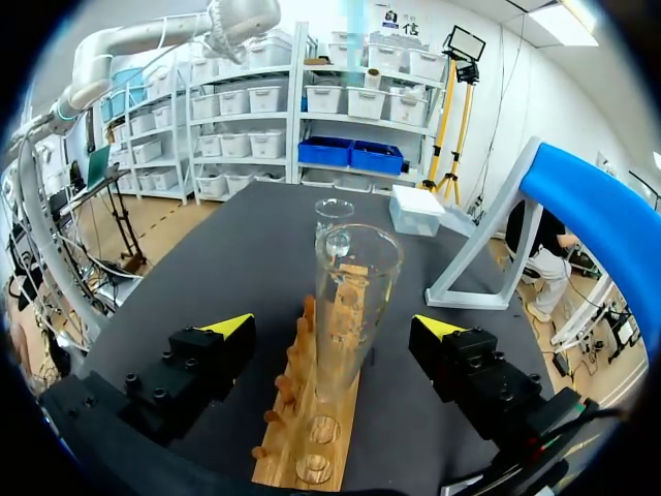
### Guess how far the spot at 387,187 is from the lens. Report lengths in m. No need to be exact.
About 2.1 m from the camera.

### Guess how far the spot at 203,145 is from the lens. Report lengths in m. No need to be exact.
About 1.8 m from the camera.

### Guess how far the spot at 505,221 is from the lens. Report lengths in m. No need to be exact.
About 2.1 m from the camera.

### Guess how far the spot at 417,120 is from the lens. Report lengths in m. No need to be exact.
About 1.4 m from the camera.

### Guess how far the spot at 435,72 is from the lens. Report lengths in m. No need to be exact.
About 1.2 m from the camera.

